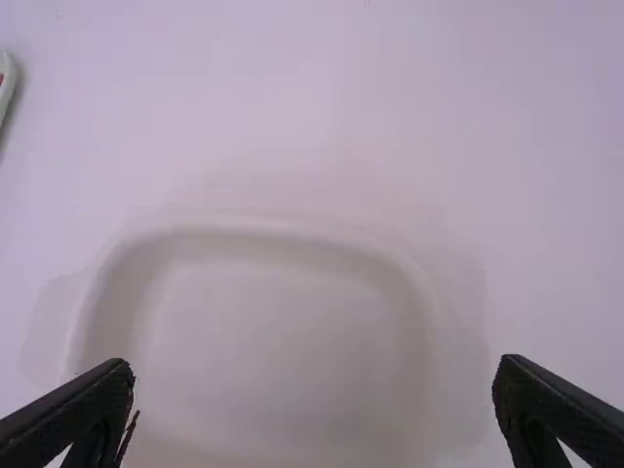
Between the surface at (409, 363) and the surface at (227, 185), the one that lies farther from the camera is the surface at (227, 185).
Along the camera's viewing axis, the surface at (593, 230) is 24.1 centimeters out.
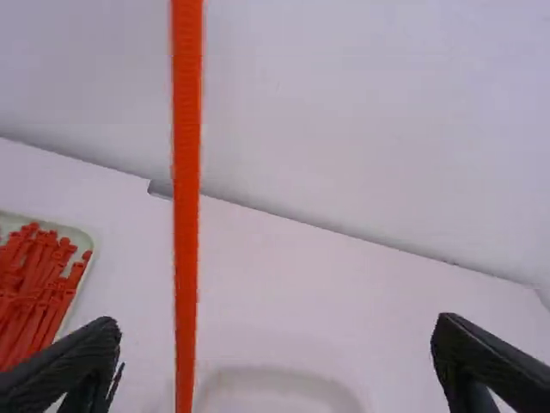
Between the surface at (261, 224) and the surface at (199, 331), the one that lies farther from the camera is the surface at (261, 224).
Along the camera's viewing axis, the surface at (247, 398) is 33.8 centimeters out.
